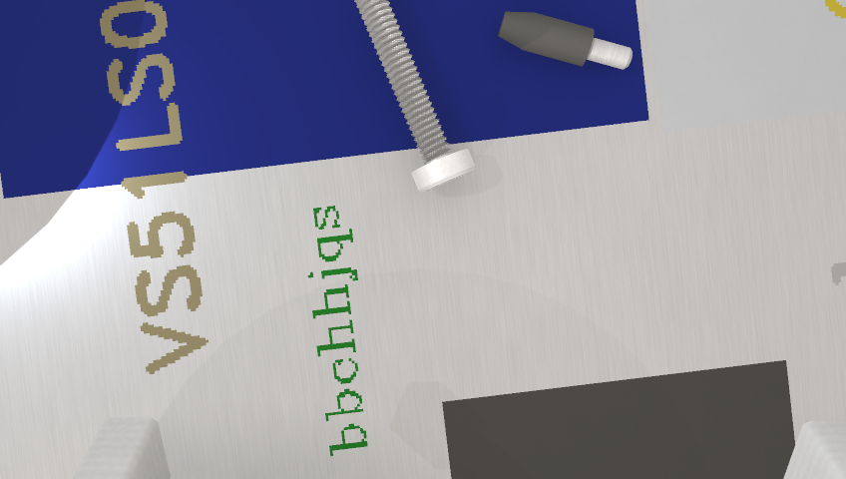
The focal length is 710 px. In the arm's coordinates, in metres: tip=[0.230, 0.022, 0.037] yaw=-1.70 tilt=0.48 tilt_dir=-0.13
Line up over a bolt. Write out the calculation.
Bolt: pixel (413, 99)
Where the gripper would land: (458, 371)
Gap right in the picture ≈ -0.013 m
Gap up in the picture ≈ 0.069 m
Picture right, in the arm's axes = (cos(yaw), sin(yaw)) = (cos(-1.70), sin(-1.70)) = (-0.129, -0.992)
Picture up, in the arm's axes = (-sin(yaw), cos(yaw)) = (0.992, -0.129)
Move = gap right · picture right + gap up · picture up = -0.013 · (-0.129, -0.992) + 0.069 · (0.992, -0.129) = (0.070, 0.004) m
Goal = tip + move = (0.230, 0.022) + (0.070, 0.004) = (0.300, 0.026) m
Distance to move = √(0.070² + 0.004²) = 0.070 m
Lined up already (within 0.02 m)? 0.070 ≥ 0.02, so no
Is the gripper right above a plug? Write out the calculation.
Plug: pixel (561, 40)
Where the gripper would land: (458, 371)
Gap right in the picture ≈ 0.023 m
Gap up in the picture ≈ 0.084 m
Picture right, in the arm's axes = (cos(yaw), sin(yaw)) = (cos(-1.70), sin(-1.70)) = (-0.129, -0.992)
Picture up, in the arm's axes = (-sin(yaw), cos(yaw)) = (0.992, -0.129)
Move = gap right · picture right + gap up · picture up = 0.023 · (-0.129, -0.992) + 0.084 · (0.992, -0.129) = (0.080, -0.034) m
Goal = tip + move = (0.230, 0.022) + (0.080, -0.034) = (0.310, -0.012) m
Distance to move = √(0.080² + (-0.034)²) = 0.087 m
Lined up (within 0.02 m)? 0.087 ≥ 0.02, so no
